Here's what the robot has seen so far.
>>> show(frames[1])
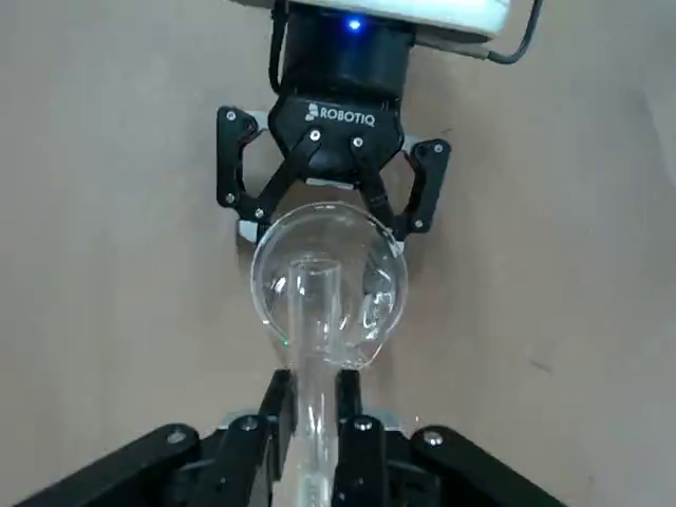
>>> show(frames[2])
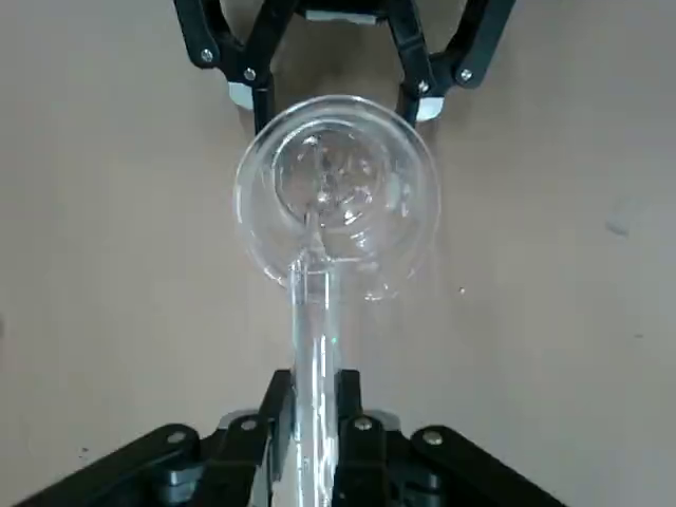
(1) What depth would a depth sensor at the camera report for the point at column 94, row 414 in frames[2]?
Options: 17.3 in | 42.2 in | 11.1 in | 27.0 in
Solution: 11.1 in
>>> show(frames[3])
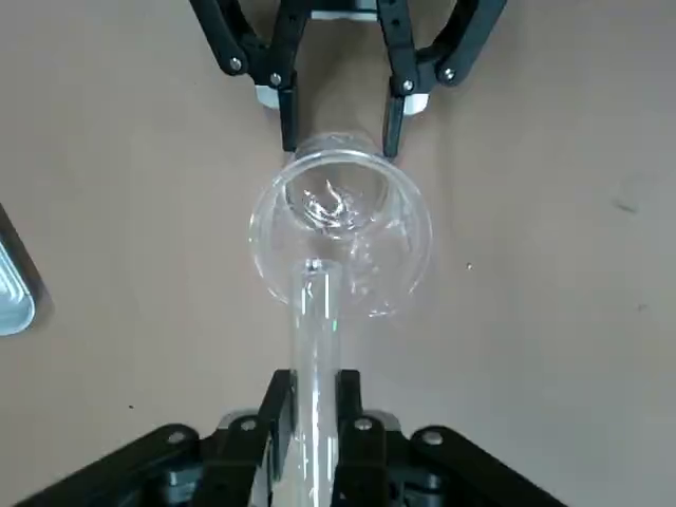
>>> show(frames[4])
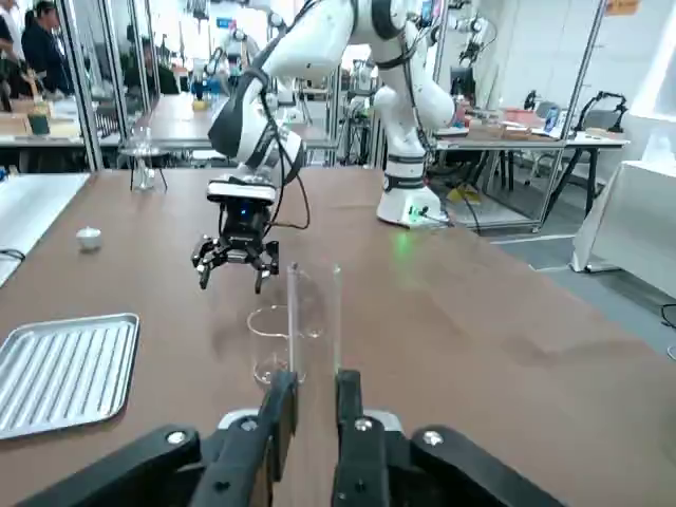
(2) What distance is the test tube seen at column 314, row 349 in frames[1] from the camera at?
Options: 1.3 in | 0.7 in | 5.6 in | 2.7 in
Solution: 5.6 in
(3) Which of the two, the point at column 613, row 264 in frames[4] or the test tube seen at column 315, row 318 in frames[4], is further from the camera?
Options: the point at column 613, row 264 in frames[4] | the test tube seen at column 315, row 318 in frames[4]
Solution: the point at column 613, row 264 in frames[4]
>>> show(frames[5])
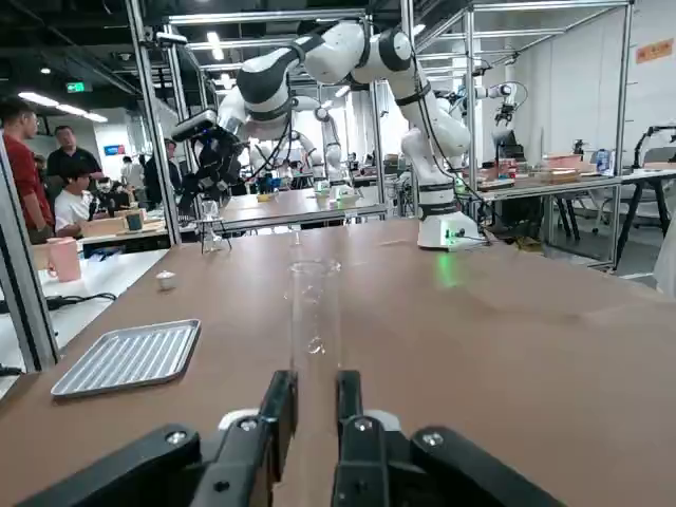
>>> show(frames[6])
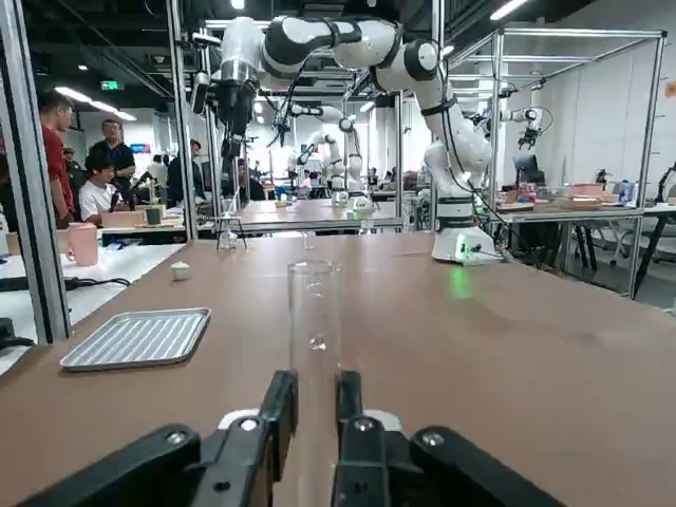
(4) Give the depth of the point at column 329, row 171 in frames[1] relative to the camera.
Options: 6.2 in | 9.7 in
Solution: 9.7 in
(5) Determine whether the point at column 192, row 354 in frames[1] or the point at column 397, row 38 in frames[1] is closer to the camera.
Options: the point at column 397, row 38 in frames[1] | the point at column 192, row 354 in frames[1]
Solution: the point at column 397, row 38 in frames[1]
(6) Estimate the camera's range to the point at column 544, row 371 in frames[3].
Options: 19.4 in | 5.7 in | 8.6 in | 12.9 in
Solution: 12.9 in
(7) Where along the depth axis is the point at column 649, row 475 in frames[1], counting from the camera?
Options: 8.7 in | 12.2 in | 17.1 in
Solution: 12.2 in
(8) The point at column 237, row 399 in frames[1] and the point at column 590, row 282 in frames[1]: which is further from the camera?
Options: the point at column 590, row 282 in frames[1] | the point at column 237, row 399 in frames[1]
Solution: the point at column 590, row 282 in frames[1]
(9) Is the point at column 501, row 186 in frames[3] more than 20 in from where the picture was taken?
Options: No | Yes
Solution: No
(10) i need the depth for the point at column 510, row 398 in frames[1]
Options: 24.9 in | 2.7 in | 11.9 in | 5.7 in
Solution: 11.9 in
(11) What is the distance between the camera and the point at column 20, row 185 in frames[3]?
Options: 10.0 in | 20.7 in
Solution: 10.0 in
